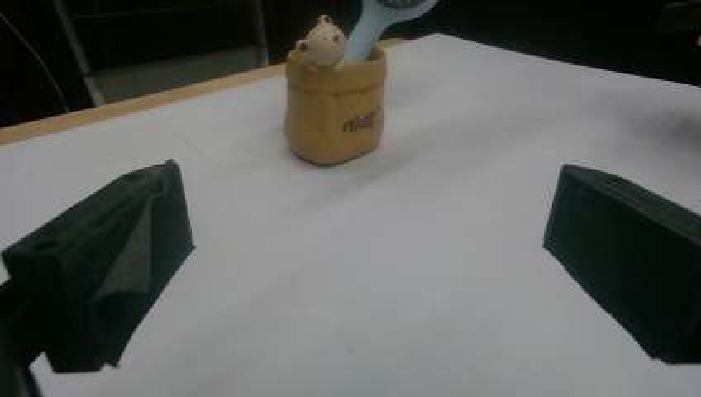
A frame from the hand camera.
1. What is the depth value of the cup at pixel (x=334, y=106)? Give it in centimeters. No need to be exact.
Maybe 43 centimeters.
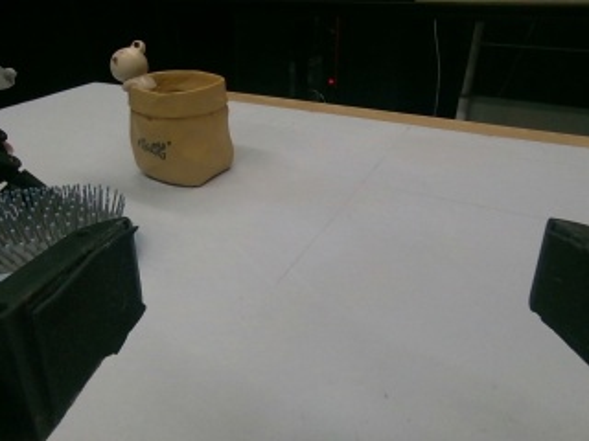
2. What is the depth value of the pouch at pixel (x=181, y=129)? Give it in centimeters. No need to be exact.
Maybe 30 centimeters.
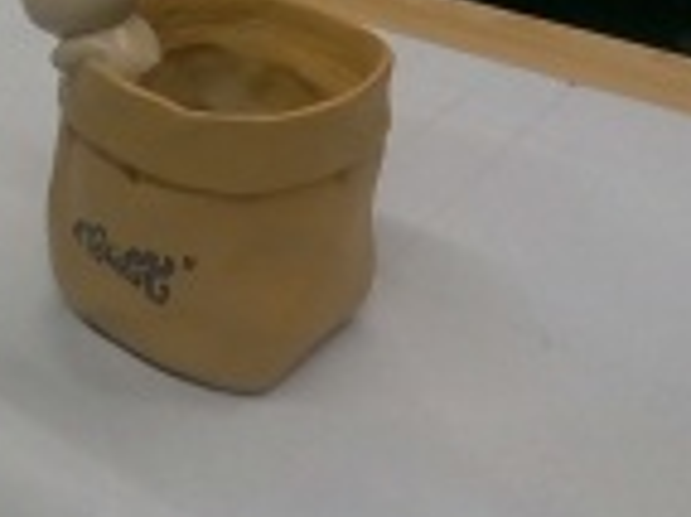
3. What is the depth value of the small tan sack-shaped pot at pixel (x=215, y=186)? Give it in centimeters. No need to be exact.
Maybe 22 centimeters.
